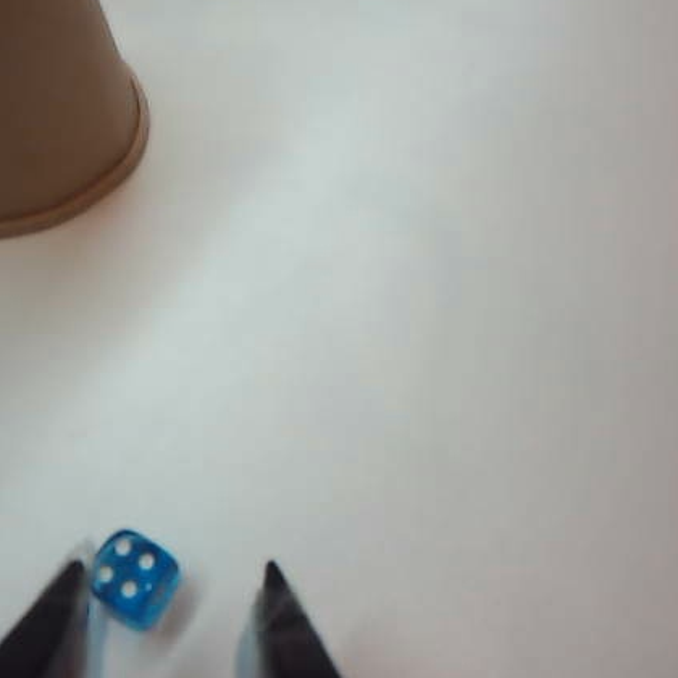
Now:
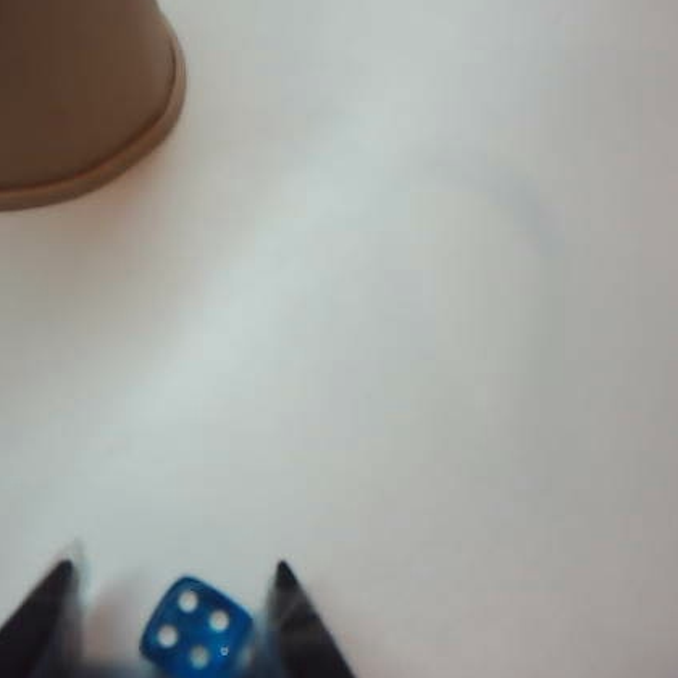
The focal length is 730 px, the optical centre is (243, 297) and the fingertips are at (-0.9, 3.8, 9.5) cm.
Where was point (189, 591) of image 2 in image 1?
[126, 540]
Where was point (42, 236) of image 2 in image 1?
[23, 261]
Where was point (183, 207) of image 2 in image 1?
[143, 234]
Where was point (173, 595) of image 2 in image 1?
[113, 544]
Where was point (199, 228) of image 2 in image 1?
[157, 252]
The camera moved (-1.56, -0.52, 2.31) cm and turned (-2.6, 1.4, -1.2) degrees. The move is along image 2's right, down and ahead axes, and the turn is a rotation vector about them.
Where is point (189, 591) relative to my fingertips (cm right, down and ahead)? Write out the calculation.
In image 1: (126, 540)
Lens distortion: small
Without the rotation = (126, 540) rotated by (2.6, -1.4, 1.2) degrees = (105, 502)
Shift in y = 502 - 591 = -89 px
Pixels from centre = 502 - 297 = 205 px
Depth = (focal length × move down - pixels from centre × move ahead) / shift = (730 × (-0.52) - 205 × 2.31) / (-89) = (-379.6 - 473.55) / (-89) = -853.15 / (-89) = 9.6 cm
Right of the camera = (x - centre x) × depth / focal length = (189 - 243) × 9.6 / 730 = -0.7 cm
Down from the camera = (y - centre y) × depth / focal length = (591 - 297) × 9.6 / 730 = 3.9 cm
Offset = (right, down, depth) - fingertips = (-0.7, 3.9, 9.6) - (-0.9, 3.8, 9.5) = (0.2, 0.1, 0.1) cm
Between the fingers? yes
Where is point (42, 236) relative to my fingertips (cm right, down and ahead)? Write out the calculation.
In image 1: (23, 261)
Lens distortion: small
Without the rotation = (23, 261) rotated by (2.6, -1.4, 1.2) degrees = (4, 222)
Shift in x = 4 - 42 = -38 px
Pixels from centre = 4 - 243 = -239 px
Depth = (focal length × move right - pixels from centre × move ahead) / shift = (730 × (-1.56) - (-239) × 2.31) / (-38) = (-1138.8 - (-552.09)) / (-38) = -586.71 / (-38) = 15.4 cm
Right of the camera = (x - centre x) × depth / focal length = (42 - 243) × 15.4 / 730 = -4.2 cm
Down from the camera = (y - centre y) × depth / focal length = (236 - 297) × 15.4 / 730 = -1.3 cm
Offset = (right, down, depth) - fingertips = (-4.2, -1.3, 15.4) - (-0.9, 3.8, 9.5) = (-3.3, -5.1, 5.9) cm
Between the fingers? no
